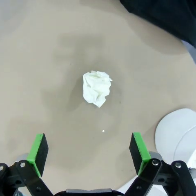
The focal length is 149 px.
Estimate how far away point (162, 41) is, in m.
0.285
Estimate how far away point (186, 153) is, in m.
0.218
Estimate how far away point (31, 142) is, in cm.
30.4
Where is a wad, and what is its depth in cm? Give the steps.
Location: (96, 87)
Edge pixels: (91, 103), (99, 71)
Apparent span = √((99 − 91)² + (103 − 71)²) = 33 px
Physical span ≈ 6.0 cm
Distance = focal length × physical span ÷ apparent span = 149 × 6.0 ÷ 33 = 27.1 cm
